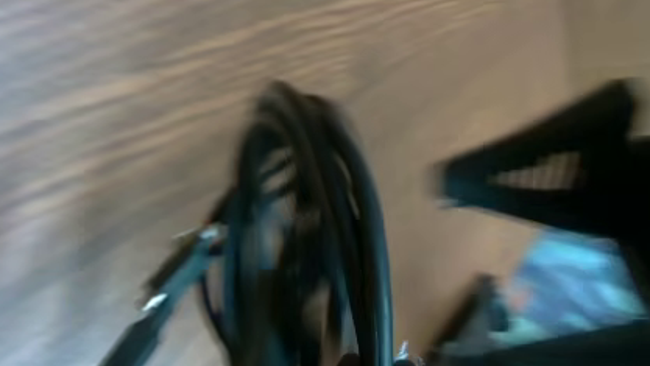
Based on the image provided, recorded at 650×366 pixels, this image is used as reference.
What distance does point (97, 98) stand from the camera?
28.2 centimetres

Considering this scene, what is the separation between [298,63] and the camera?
38.3 centimetres

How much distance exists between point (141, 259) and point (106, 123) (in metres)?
0.078

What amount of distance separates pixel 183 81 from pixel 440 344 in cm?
40.0

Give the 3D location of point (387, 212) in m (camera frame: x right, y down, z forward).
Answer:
(0.059, 0.028, 0.472)

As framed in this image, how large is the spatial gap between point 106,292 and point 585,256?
97.2 centimetres

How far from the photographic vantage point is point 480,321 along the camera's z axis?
58.0cm

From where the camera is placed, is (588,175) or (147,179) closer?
(588,175)

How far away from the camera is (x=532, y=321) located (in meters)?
1.178

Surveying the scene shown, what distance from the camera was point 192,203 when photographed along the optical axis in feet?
1.067

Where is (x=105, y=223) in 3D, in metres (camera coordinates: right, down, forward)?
(-0.118, 0.022, 0.288)

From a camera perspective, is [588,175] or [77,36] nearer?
[588,175]

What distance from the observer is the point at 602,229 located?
18.9 centimetres

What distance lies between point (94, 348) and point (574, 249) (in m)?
0.969

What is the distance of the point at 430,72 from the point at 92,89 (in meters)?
0.333

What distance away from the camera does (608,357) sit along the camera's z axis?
0.357 feet

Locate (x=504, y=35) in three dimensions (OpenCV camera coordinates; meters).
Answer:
(0.230, -0.190, 0.634)

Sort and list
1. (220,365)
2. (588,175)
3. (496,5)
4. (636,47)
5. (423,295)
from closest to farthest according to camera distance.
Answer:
(588,175) < (220,365) < (423,295) < (496,5) < (636,47)

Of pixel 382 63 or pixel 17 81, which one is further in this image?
pixel 382 63

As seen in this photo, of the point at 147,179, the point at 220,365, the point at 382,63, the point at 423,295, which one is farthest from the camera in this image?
the point at 423,295

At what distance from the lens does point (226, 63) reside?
33.9 centimetres

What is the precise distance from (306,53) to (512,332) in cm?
46.1

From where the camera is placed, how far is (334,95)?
41.1 cm
